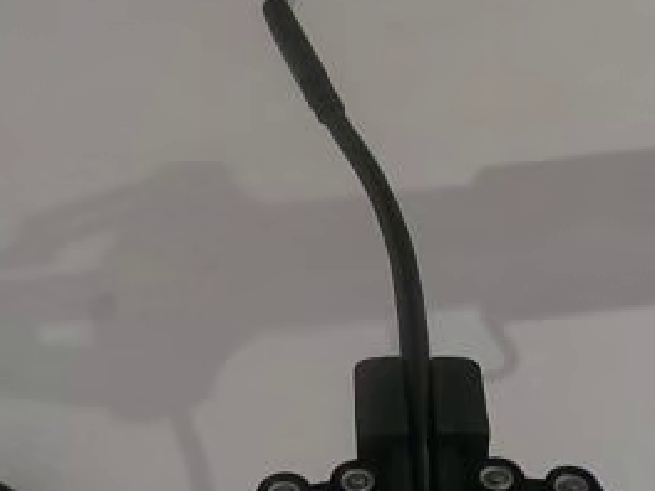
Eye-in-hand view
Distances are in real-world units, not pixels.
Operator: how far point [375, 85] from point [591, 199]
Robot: ~0.095 m
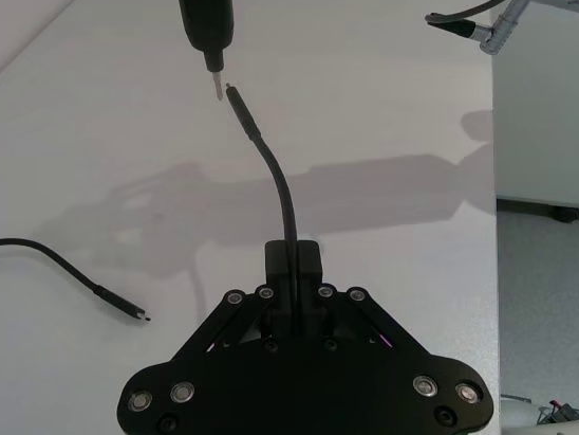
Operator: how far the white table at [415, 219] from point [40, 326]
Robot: ~0.256 m
